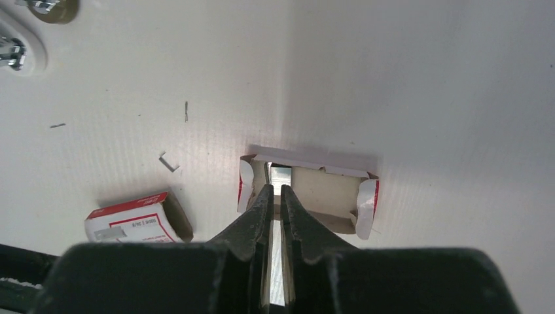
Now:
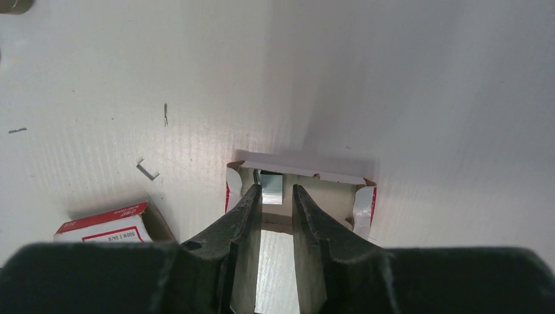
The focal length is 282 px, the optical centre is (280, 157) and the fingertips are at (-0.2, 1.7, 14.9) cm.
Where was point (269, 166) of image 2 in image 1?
[279, 159]
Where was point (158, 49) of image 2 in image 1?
[181, 53]
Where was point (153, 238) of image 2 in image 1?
[172, 224]
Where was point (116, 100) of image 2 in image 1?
[142, 98]
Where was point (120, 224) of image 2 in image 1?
[143, 211]
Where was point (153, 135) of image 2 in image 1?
[174, 130]
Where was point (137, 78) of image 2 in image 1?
[161, 79]
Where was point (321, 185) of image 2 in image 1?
[326, 178]
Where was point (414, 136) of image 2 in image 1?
[415, 132]
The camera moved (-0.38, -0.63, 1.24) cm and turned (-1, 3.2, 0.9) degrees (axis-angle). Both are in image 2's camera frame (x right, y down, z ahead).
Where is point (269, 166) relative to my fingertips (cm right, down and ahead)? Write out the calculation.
Same point in image 1: (279, 159)
Lens distortion: small
With the camera's turn undone = (279, 159) rotated by (1, -3.2, -0.9) degrees = (263, 154)
Parallax in y = 154 - 166 = -12 px
Pixels from centre = 154 - 157 = -3 px
Depth = (focal length × move down - pixels from centre × move ahead) / parallax = (282 × (-0.63) - (-3) × 1.24) / (-12) = (-177.66 - (-3.72)) / (-12) = -173.94 / (-12) = 14.5 cm
Right of the camera = (x - centre x) × depth / focal length = (269 - 280) × 14.5 / 282 = -0.6 cm
Down from the camera = (y - centre y) × depth / focal length = (166 - 157) × 14.5 / 282 = 0.5 cm
From the fingertips = (right, down, depth) - fingertips = (-0.6, 0.5, 14.5) - (-0.2, 1.7, 14.9) = (-0.4, -1.2, -0.4) cm
Between the fingers? maybe
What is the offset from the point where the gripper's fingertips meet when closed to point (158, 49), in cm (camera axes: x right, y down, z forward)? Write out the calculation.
Same point in image 1: (181, 53)
Lens distortion: small
With the camera's turn undone = (181, 53) rotated by (1, -3.2, -0.9) degrees = (160, 47)
Parallax in x = 160 - 158 = 2 px, too small to triangulate
Depth ≈ 13.6 cm
Right of the camera = (x - centre x) × depth / focal length = (158 - 280) × 13.6 / 282 = -5.9 cm
Down from the camera = (y - centre y) × depth / focal length = (49 - 157) × 13.6 / 282 = -5.2 cm
From the fingertips = (right, down, depth) - fingertips = (-5.9, -5.2, 13.6) - (-0.2, 1.7, 14.9) = (-5.7, -6.9, -1.3) cm
Between the fingers? no
